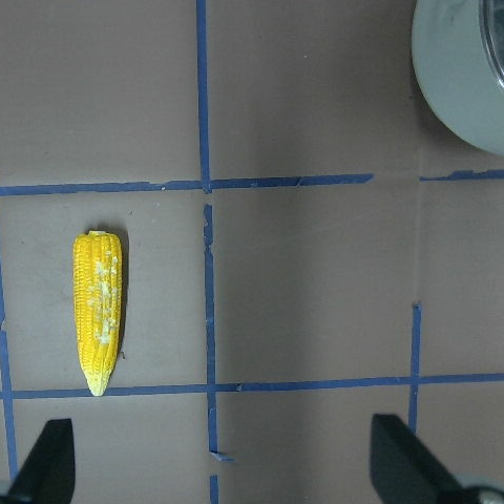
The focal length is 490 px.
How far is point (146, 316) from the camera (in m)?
0.555
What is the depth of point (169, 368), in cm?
56.5
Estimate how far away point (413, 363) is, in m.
0.566
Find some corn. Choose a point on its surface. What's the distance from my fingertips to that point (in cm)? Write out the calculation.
Where the fingertips would meet: at (218, 428), depth ~ 16.0 cm
Corn: at (97, 251), depth ~ 49.8 cm
Forward = object depth - fingertip depth = 49.8 - 16.0 = 33.8 cm
Right of the fingertips ~ -9.8 cm
Down from the fingertips ~ -6.0 cm
Distance = sqrt(forward**2 + right**2 + down**2) = sqrt(33.8**2 + (-9.8)**2 + (-6.0)**2) = 35.7 cm
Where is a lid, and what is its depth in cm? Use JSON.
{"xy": [490, 32], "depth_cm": 38.1}
